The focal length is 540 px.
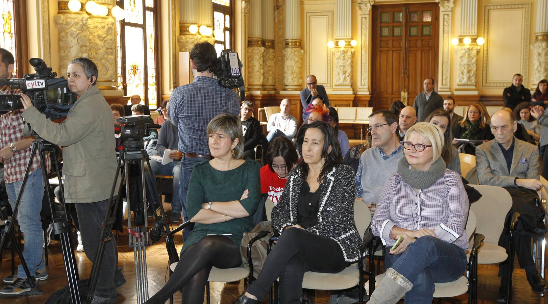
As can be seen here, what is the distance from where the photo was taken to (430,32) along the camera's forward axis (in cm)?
1437

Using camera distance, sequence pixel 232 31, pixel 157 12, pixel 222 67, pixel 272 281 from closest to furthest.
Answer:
pixel 272 281 < pixel 222 67 < pixel 157 12 < pixel 232 31

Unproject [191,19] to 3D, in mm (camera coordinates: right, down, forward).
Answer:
(-1635, -2628, 10680)

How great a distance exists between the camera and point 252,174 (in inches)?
124

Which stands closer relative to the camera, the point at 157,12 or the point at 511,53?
the point at 157,12

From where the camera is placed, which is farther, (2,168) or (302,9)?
(302,9)

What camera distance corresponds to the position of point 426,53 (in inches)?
569

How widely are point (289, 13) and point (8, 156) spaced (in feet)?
39.2

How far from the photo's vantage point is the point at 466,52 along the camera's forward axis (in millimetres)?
13789

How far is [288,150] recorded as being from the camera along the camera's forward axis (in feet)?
13.2

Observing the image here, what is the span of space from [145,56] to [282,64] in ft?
18.7

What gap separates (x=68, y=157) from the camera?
3238 millimetres

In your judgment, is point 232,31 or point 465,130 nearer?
point 465,130

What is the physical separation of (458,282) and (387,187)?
627mm

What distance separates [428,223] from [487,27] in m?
12.4

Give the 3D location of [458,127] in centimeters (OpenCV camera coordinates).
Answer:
(230, -30, 668)

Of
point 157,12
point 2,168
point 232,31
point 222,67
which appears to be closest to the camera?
point 222,67

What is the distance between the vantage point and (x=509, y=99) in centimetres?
1177

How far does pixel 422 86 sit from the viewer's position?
14.6m

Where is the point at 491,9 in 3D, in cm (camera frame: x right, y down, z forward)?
(557, -366, 1380)

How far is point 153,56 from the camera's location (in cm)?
1030

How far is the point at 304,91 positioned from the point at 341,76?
5.77 meters

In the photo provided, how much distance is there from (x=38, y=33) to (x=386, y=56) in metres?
9.86
